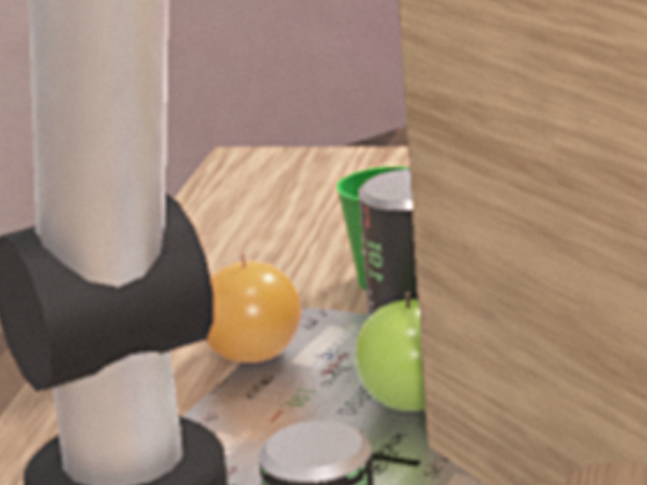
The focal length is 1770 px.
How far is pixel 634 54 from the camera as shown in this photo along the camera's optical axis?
82.3cm

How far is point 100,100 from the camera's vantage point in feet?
2.899

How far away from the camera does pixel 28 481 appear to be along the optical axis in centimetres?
102.5

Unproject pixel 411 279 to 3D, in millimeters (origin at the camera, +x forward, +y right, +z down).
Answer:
(1161, 58, 24)

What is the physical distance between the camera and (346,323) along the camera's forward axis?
4.156 feet

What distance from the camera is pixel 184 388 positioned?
1195 mm

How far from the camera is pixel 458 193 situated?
98.9 cm

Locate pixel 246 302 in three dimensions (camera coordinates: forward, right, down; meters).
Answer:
(1.184, -0.051, 0.040)

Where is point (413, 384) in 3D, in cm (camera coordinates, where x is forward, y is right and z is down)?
(110.4, 5.6, 8.8)

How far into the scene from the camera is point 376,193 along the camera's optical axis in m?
1.160

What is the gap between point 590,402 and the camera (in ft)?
3.059

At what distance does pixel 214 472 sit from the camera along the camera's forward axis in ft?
3.351
